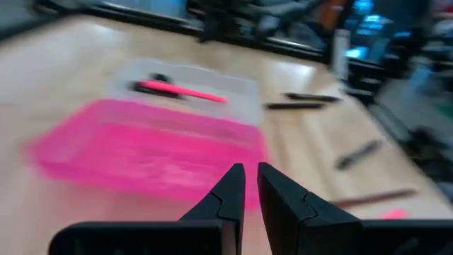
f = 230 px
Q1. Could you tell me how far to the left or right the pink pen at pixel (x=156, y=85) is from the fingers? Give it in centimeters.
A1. 12.1 centimetres to the left

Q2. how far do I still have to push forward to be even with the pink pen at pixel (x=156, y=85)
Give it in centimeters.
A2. 25.7 centimetres

